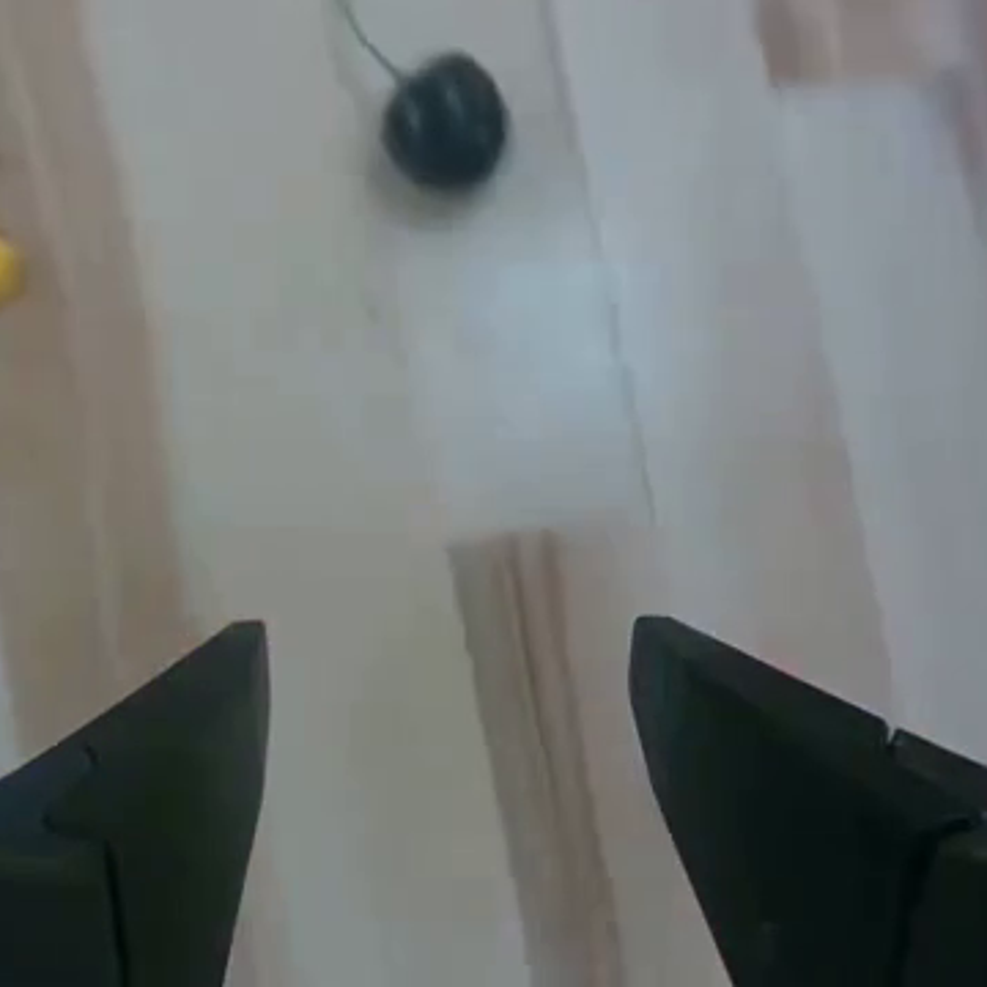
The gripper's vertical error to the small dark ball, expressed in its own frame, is 6.4 cm up.
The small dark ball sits 16.5 cm from the camera.
